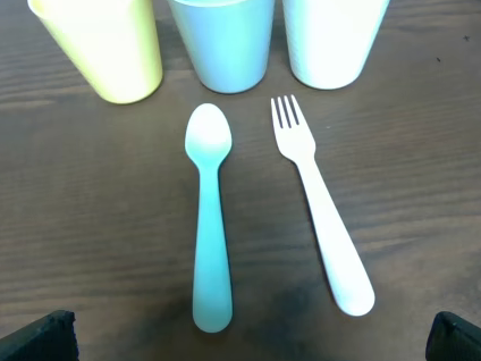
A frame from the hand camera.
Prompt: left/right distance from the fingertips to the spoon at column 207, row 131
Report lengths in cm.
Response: 2.8 cm to the left.

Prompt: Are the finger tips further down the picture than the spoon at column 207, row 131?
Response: Yes.

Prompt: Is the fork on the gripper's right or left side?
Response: Right.

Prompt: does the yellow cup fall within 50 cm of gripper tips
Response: Yes.

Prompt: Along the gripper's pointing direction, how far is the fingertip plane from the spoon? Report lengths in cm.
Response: 18.9 cm.

